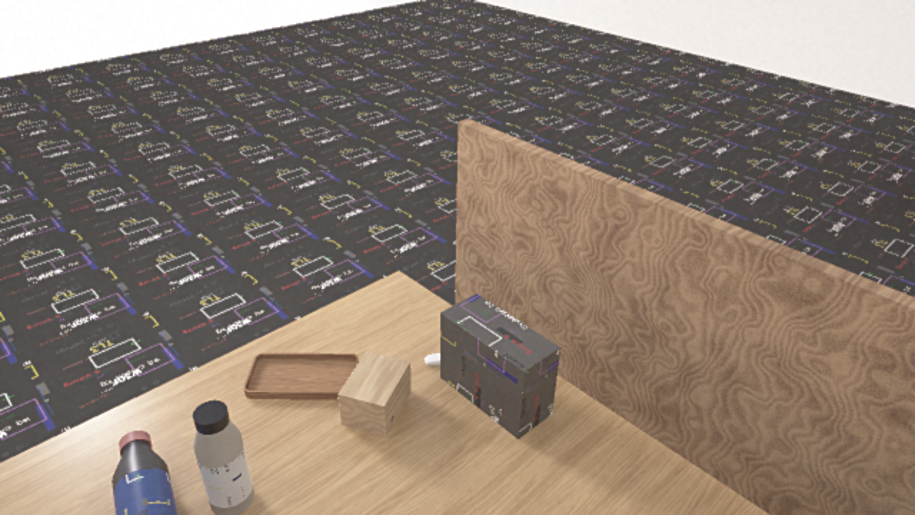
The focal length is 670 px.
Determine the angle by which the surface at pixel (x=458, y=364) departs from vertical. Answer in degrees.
around 0 deg

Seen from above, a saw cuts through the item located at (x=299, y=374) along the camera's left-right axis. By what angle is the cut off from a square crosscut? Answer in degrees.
around 89 deg

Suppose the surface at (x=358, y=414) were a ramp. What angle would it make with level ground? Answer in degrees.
around 90 deg

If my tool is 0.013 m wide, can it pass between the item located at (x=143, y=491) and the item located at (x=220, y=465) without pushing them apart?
yes

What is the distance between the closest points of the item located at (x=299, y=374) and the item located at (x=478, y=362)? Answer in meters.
around 0.101 m

